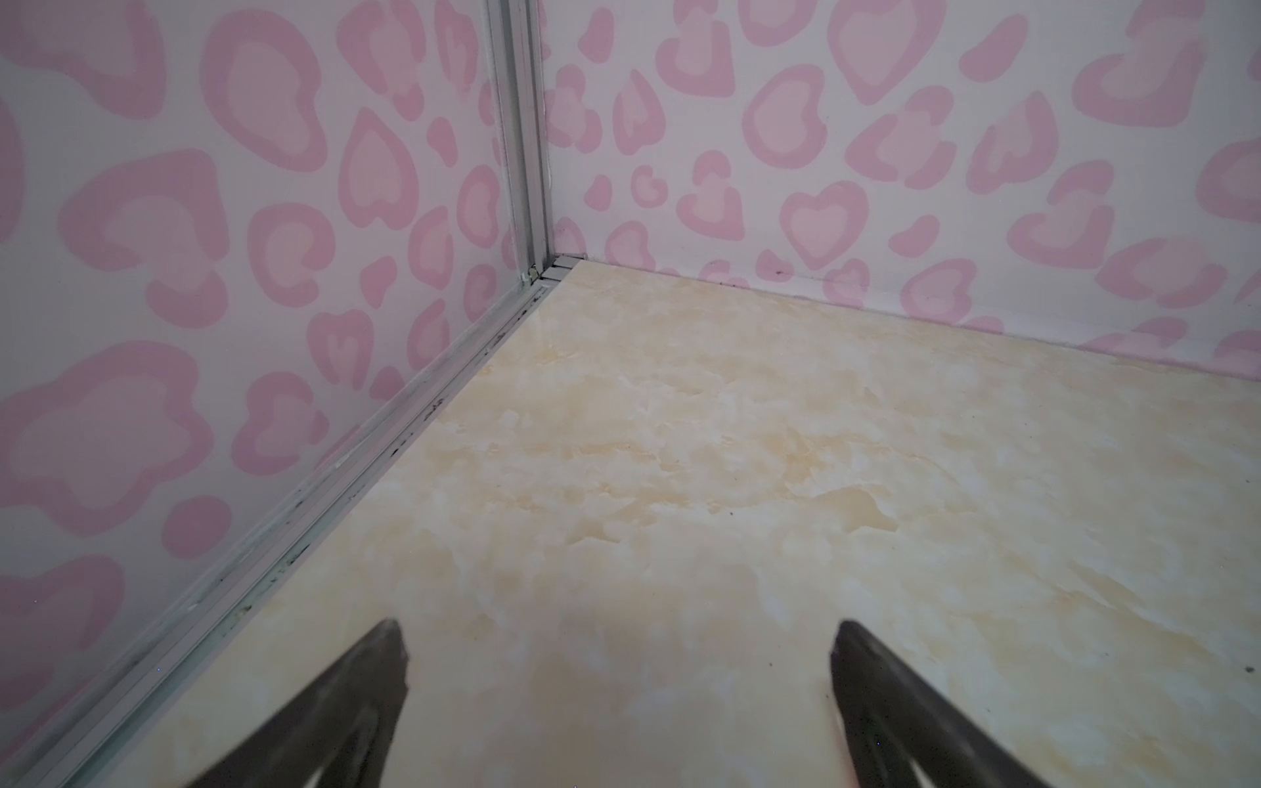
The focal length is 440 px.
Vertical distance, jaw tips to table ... 10.6 centimeters
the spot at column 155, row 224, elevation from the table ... 12.6 centimeters
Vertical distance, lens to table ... 20.7 centimeters
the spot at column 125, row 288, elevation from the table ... 10.6 centimeters
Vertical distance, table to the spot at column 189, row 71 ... 17.9 centimeters
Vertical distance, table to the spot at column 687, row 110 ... 13.1 centimeters
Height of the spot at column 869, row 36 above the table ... 18.4 centimeters
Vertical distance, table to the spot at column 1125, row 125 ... 14.2 centimeters
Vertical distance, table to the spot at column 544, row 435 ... 0.0 centimeters
